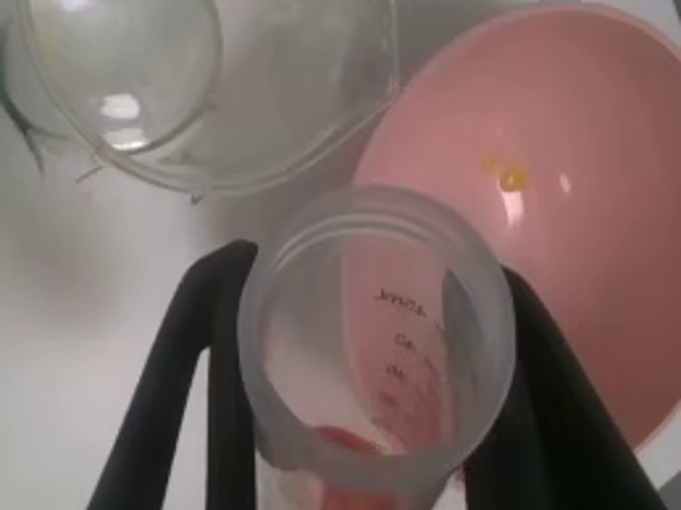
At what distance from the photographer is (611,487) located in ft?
0.270

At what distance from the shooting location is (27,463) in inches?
10.60

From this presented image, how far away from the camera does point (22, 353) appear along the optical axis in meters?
0.264

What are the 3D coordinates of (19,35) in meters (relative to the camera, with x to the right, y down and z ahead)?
(-0.096, -0.065, 0.253)

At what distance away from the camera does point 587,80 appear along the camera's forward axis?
29.1cm

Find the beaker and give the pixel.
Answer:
(209, 6)

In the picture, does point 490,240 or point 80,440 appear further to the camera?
point 490,240

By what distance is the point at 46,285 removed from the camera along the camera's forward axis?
0.266m

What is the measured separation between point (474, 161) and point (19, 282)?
0.534ft

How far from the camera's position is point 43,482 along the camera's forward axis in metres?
0.272

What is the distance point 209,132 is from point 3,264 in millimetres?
78

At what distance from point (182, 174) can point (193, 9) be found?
5.2 cm

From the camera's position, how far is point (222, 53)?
280 mm

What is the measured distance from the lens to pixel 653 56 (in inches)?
10.85

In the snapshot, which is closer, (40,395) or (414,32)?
(40,395)

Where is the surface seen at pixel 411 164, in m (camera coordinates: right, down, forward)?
(0.024, -0.031, 0.298)

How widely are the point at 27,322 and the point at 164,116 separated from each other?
0.258 ft

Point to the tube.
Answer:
[382, 361]

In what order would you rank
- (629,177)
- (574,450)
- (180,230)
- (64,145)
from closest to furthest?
(574,450) → (64,145) → (180,230) → (629,177)
